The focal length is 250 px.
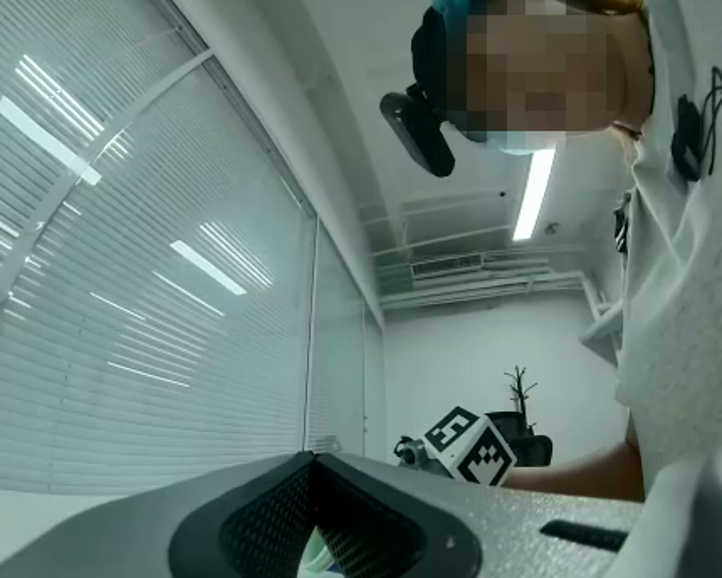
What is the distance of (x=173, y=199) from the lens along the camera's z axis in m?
0.59

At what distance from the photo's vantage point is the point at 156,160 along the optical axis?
1.785ft

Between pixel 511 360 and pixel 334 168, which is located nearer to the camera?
pixel 334 168

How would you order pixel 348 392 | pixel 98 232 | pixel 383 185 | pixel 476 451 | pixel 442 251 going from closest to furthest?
pixel 476 451 → pixel 98 232 → pixel 348 392 → pixel 383 185 → pixel 442 251

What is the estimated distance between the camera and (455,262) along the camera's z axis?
3212mm

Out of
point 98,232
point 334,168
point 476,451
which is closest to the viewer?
point 476,451

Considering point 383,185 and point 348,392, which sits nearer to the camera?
point 348,392

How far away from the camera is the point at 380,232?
329.2cm

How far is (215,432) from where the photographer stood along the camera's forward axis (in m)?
0.56

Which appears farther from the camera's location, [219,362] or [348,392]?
[348,392]

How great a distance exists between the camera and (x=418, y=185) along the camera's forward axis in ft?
9.02

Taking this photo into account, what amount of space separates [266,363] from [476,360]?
305.0 cm

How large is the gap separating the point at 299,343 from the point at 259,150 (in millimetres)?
955

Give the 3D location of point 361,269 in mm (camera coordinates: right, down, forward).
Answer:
(10, -207, 2729)

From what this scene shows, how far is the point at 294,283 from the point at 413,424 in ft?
8.49

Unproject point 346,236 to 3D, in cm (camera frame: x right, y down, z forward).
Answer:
(-12.5, -48.7, 234.2)

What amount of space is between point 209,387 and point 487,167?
306.4 centimetres

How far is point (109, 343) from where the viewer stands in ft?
1.17

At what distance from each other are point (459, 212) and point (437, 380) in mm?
2105

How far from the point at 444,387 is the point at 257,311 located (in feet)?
9.45

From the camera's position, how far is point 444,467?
0.20 meters

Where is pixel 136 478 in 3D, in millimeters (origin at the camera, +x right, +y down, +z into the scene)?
(-461, 383, 310)

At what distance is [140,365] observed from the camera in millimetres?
411
